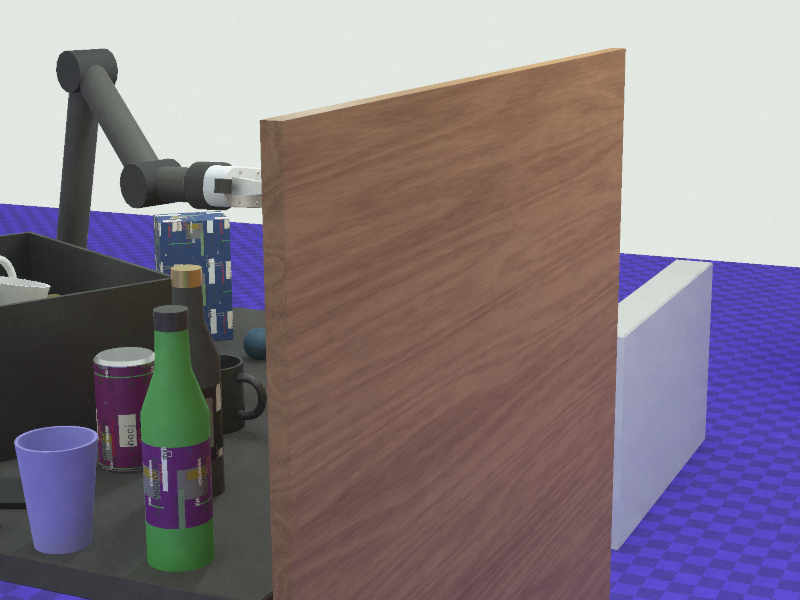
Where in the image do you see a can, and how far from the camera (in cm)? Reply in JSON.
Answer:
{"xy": [121, 406], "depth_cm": 150.9}

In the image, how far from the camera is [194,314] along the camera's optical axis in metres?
1.43

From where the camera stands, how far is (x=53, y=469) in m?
1.30

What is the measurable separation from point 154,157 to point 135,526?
1.912ft

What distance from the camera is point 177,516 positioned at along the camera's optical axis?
1.27m

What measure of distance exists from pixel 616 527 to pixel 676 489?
0.41m

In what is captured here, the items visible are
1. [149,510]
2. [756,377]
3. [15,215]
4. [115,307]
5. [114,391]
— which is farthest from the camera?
[15,215]

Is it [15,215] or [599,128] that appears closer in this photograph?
[599,128]

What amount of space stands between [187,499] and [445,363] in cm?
30.9

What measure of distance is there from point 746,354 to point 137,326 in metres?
3.20

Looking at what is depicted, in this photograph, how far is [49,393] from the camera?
5.217ft

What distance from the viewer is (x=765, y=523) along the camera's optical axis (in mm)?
3191

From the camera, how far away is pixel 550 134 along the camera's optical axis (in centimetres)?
167.6

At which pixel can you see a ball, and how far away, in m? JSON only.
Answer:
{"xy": [255, 344], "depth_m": 1.935}

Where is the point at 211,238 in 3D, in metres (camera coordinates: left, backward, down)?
(0.261, -2.020, -0.085)

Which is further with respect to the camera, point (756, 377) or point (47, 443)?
point (756, 377)

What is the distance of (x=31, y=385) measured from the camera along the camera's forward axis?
1575 millimetres

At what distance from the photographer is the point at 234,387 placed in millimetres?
1651

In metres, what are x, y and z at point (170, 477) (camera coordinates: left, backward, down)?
(0.199, -1.266, 0.154)
